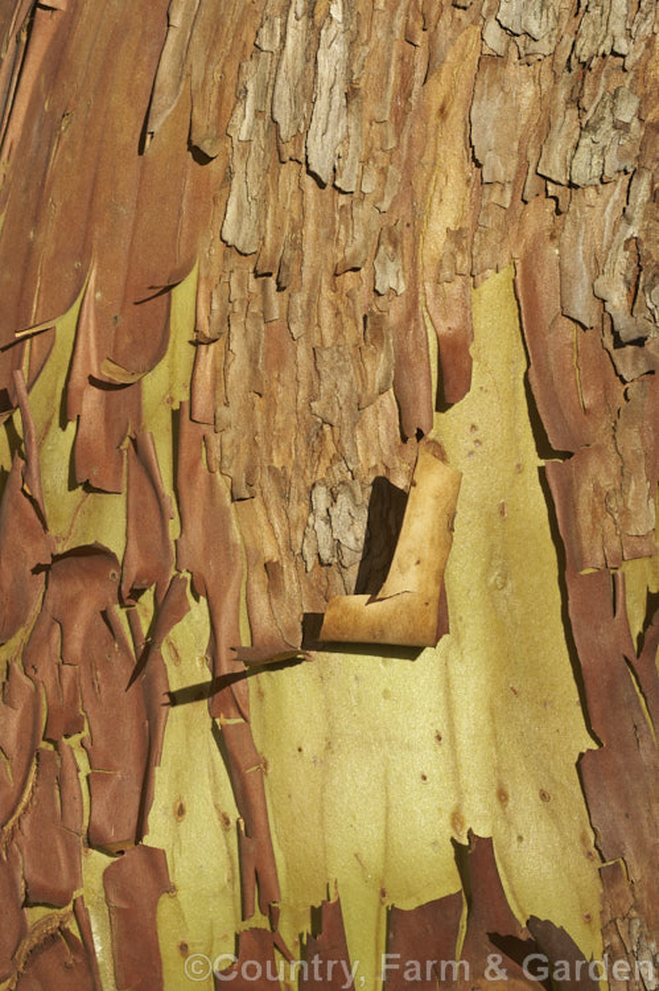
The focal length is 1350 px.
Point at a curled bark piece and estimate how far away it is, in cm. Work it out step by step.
Location: (408, 566)
Opposite edges: (374, 642), (443, 452)
Apparent size = √((443 − 374)² + (642 − 452)²) = 202 px
Actual size ≈ 7.8 cm
Distance = focal length × actual size / apparent size = 1350 × 7.8 / 202 = 52.1 cm
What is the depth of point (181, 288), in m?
0.57
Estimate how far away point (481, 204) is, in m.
0.54
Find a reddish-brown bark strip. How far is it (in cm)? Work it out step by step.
Location: (221, 654)
Opposite edges: (185, 404), (264, 912)
Apparent size = √((264 − 185)² + (912 − 404)²) = 514 px
Actual size ≈ 21.0 cm
Distance = focal length × actual size / apparent size = 1350 × 21.0 / 514 = 55.2 cm
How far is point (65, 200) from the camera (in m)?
0.60
